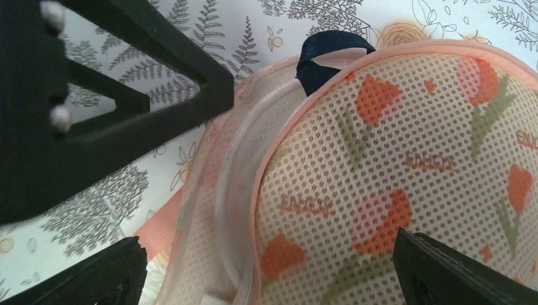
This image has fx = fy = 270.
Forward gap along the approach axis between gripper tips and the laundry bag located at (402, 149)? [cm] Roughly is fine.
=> 3 cm.
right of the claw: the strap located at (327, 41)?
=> Yes.
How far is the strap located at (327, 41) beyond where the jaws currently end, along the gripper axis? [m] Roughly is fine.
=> 0.06 m.
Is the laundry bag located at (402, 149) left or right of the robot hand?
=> Right.
